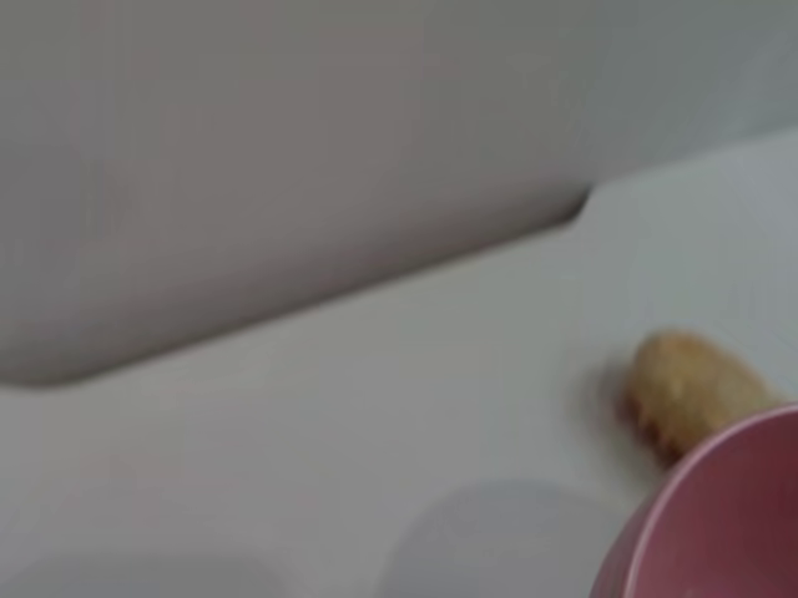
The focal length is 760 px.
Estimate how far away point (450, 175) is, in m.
0.407
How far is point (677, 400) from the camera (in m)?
0.347
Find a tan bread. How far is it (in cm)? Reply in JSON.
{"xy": [683, 389], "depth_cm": 35.0}
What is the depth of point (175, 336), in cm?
38.1
